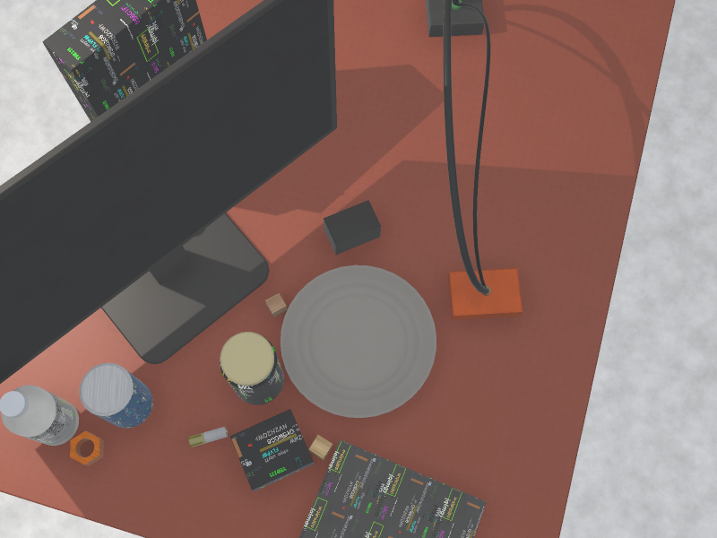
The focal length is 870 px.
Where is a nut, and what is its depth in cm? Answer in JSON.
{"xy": [80, 441], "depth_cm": 115.1}
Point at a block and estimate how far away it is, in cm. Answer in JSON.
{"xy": [320, 447], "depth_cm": 114.4}
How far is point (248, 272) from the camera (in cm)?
123.0
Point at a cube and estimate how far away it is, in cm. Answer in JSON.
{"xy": [276, 305], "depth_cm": 120.4}
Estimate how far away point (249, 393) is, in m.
1.09
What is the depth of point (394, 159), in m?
1.30
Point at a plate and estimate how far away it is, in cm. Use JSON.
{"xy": [358, 341], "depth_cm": 120.8}
